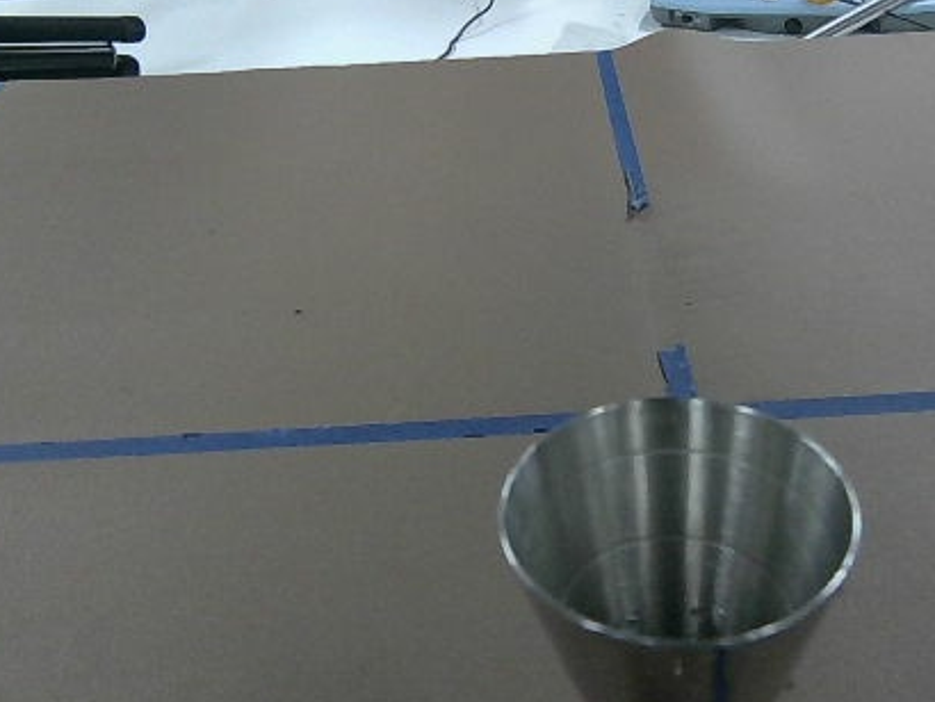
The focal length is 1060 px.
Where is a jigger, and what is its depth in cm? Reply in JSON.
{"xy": [680, 534], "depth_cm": 16.8}
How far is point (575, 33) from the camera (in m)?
1.105
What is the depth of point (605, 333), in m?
0.400
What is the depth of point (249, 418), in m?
0.363
